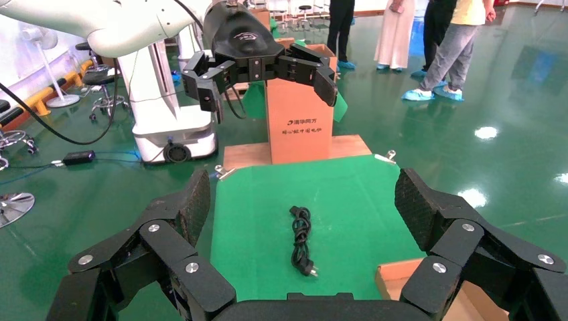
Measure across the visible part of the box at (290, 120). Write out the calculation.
Real span: about 45.8 cm
Edge pixels: (267, 121), (332, 119)
Apparent span = sqrt((332 - 267)^2 + (121 - 119)^2) = 65 px
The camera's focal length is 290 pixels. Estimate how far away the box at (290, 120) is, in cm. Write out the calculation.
Depth = focal length * real span / apparent span = 290 * 45.8 / 65 = 204.3 cm
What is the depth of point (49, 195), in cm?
199.6
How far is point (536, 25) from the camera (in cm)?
523.2
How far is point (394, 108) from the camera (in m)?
2.99
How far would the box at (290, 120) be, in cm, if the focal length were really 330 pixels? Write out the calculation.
Depth = focal length * real span / apparent span = 330 * 45.8 / 65 = 232.5 cm
